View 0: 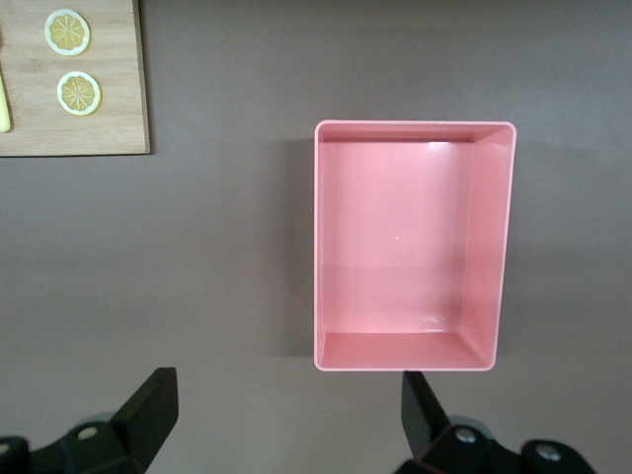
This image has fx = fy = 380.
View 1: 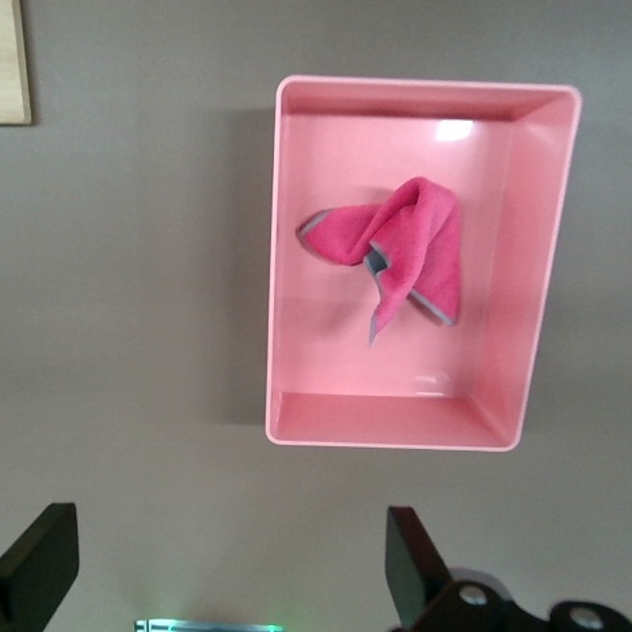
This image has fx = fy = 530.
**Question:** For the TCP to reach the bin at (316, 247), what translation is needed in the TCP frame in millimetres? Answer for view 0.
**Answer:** 11mm to the right; 12mm up; 317mm forward

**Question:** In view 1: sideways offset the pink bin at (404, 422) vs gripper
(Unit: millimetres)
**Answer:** 150mm to the right

